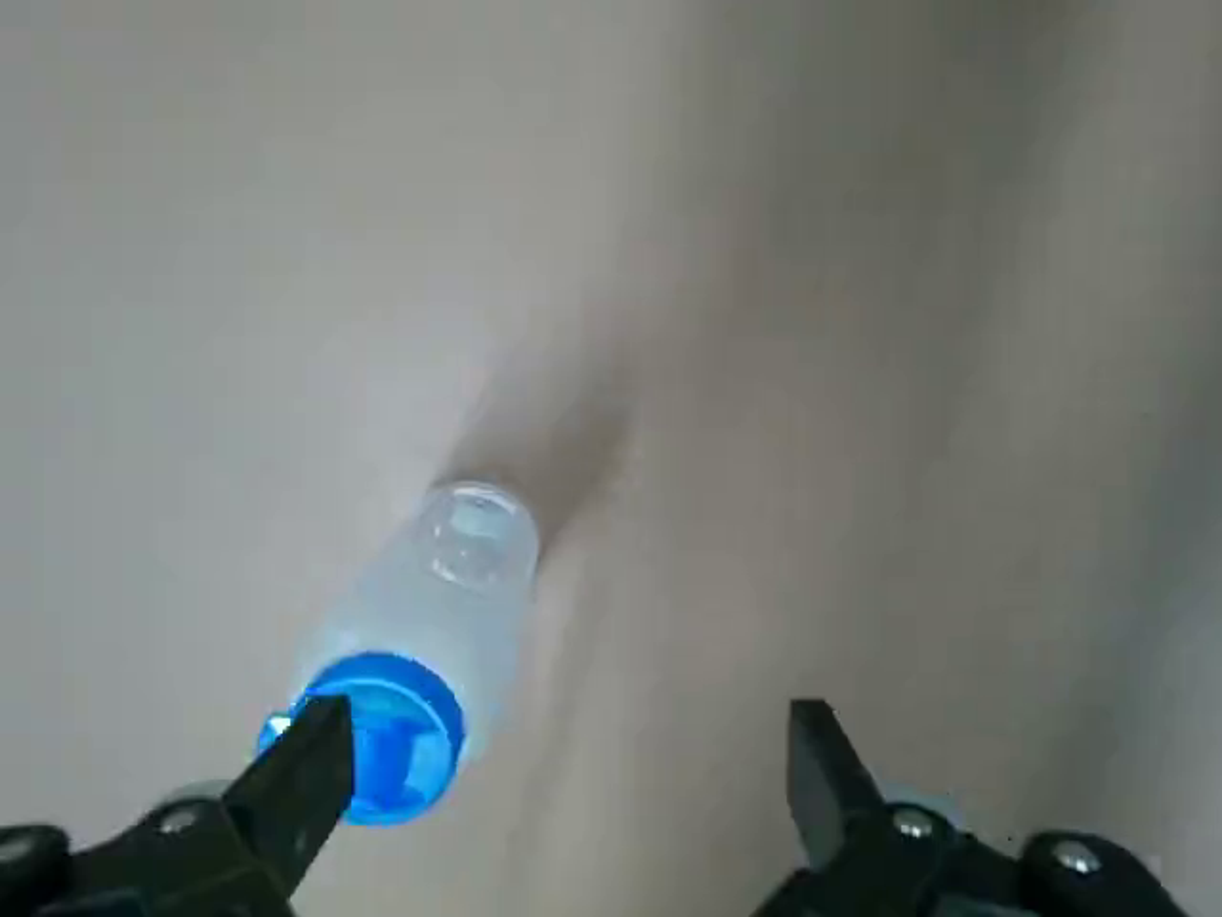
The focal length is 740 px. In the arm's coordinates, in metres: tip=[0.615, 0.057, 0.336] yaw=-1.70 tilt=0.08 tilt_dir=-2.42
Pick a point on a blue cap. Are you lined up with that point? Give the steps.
Blue cap: pixel (382, 736)
Spot straight below the gripper: (580, 456)
Error right in the picture ≈ -0.067 m
Error up in the picture ≈ -0.055 m
Picture right, in the arm's axes = (cos(yaw), sin(yaw)) = (cos(-1.70), sin(-1.70)) = (-0.129, -0.992)
Picture up, in the arm's axes = (-sin(yaw), cos(yaw)) = (0.992, -0.129)
Move = error right × picture right + error up × picture up = -0.067 × (-0.129, -0.992) + (-0.055) × (0.992, -0.129) = (-0.046, 0.074) m
Target = tip + move = (0.615, 0.057) + (-0.046, 0.074) = (0.569, 0.131) m
Distance to move = √((-0.046)² + 0.074²) = 0.087 m
Lined up (within 0.02 m)? 0.087 ≥ 0.02, so no
